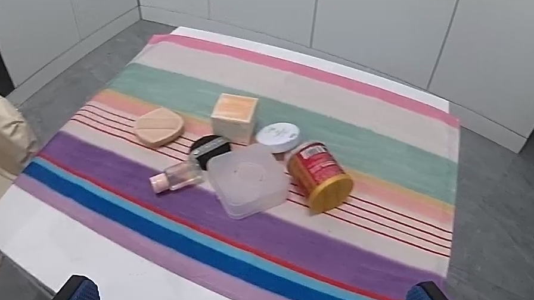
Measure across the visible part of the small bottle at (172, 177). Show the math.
True span ≈ 6.7 cm
Opposite edges: (150, 184), (201, 169)
Span in pixels = √((201 − 150)² + (184 − 169)²) = 53 px
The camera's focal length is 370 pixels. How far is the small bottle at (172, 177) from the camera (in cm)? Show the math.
Depth = focal length × true span / span in pixels = 370 × 6.7 / 53 = 46.8 cm
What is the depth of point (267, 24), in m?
1.37
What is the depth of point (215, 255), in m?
0.39
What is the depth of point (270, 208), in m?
0.43
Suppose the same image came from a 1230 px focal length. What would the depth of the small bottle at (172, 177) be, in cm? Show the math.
Depth = focal length × true span / span in pixels = 1230 × 6.7 / 53 = 155.5 cm
